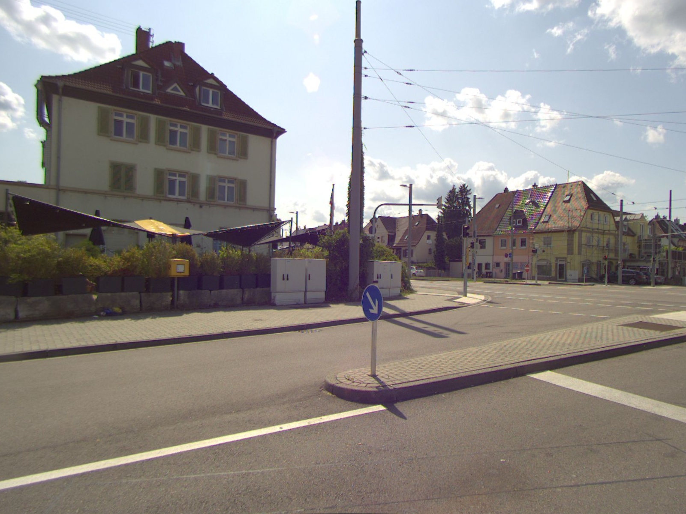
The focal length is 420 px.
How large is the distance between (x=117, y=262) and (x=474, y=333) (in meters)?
9.20

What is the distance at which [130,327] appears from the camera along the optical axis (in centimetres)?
881

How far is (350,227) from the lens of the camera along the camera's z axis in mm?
15745

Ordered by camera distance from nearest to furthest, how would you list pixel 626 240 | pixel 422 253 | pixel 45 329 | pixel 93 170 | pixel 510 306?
pixel 45 329 < pixel 510 306 < pixel 93 170 < pixel 626 240 < pixel 422 253

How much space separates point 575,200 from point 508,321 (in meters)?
50.9

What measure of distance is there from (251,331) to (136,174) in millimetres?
20352

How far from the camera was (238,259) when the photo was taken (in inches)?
544

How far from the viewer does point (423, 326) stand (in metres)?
9.68

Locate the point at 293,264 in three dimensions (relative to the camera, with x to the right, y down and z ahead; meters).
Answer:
(-1.67, 0.22, 14.21)

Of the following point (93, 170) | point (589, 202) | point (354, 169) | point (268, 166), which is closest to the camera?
point (354, 169)

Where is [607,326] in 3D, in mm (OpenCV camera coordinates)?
(5347, 1356, 8392)

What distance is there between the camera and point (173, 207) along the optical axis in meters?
26.7

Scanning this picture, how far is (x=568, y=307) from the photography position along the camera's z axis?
13465mm

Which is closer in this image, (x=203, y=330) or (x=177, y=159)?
(x=203, y=330)

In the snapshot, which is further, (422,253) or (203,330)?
(422,253)

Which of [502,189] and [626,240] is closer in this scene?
[626,240]

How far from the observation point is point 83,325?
8987mm

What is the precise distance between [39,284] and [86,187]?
1629cm

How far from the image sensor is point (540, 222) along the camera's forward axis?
180ft

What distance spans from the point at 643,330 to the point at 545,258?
50.0 metres

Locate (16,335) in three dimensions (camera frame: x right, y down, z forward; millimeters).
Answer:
(-6028, 1395, 7932)

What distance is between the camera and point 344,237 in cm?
1615

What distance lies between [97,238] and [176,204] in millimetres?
5709
